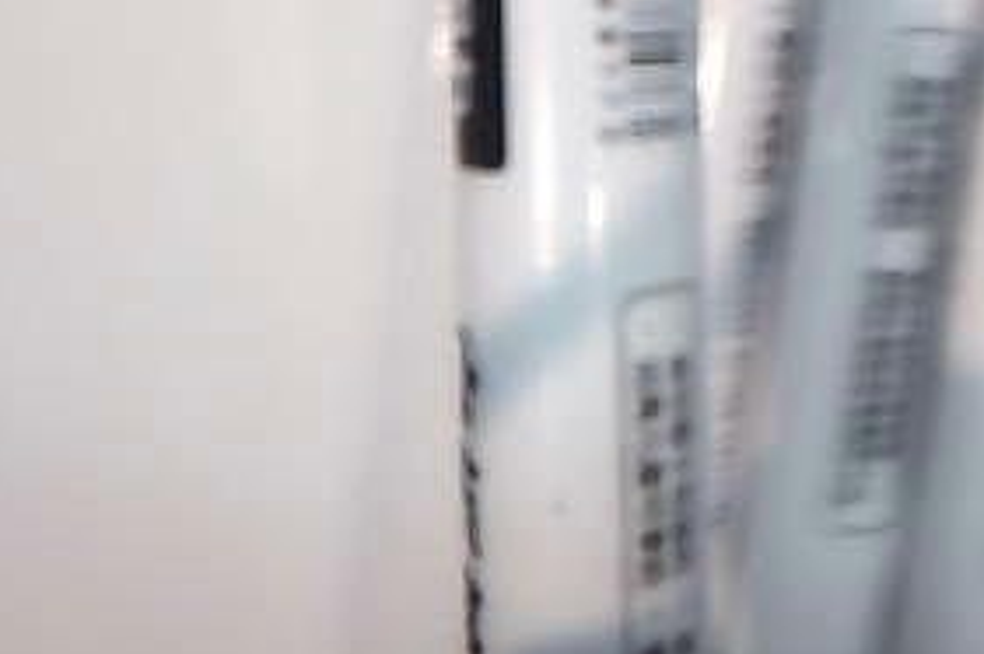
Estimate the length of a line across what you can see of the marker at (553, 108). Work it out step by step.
Actual size: about 1.3 cm
Edges: (460, 108), (695, 108)
Size in the image = 695 - 460 = 235 px
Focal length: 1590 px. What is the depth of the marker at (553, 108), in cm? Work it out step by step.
Distance from the camera = focal length * actual size / size in the image = 1590 * 1.3 / 235 = 8.8 cm
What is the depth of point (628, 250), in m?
0.089
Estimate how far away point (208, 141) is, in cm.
18.4
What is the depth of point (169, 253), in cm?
18.8
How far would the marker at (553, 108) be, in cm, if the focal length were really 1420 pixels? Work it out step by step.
Distance from the camera = focal length * actual size / size in the image = 1420 * 1.3 / 235 = 7.9 cm
